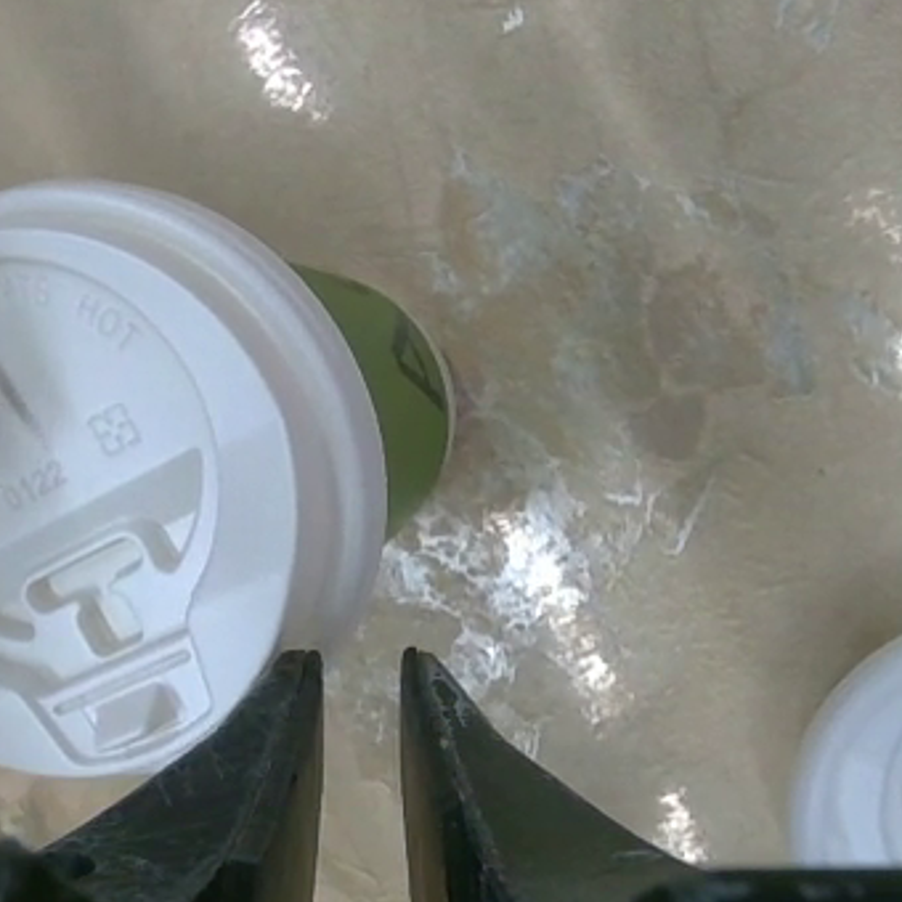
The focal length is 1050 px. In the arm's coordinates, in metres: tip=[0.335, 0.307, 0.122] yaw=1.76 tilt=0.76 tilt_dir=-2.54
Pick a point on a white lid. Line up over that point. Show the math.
White lid: at (165, 518)
Going straight down, the gripper lands at: (525, 538)
Gap right in the picture ≈ -0.022 m
Gap up in the picture ≈ 0.023 m
Picture right, in the arm's axes = (cos(yaw), sin(yaw)) = (cos(1.76), sin(1.76)) = (-0.188, 0.982)
Picture up, in the arm's axes = (-sin(yaw), cos(yaw)) = (-0.982, -0.188)
Move = gap right * picture right + gap up * picture up = -0.022 * (-0.188, 0.982) + 0.023 * (-0.982, -0.188) = (-0.018, -0.026) m
Target = tip + move = (0.335, 0.307) + (-0.018, -0.026) = (0.317, 0.281) m
Distance to move = sqrt((-0.018)^2 + (-0.026)^2) = 0.032 m
Lined up before moving (within 0.02 m)? 0.032 >= 0.02, so no
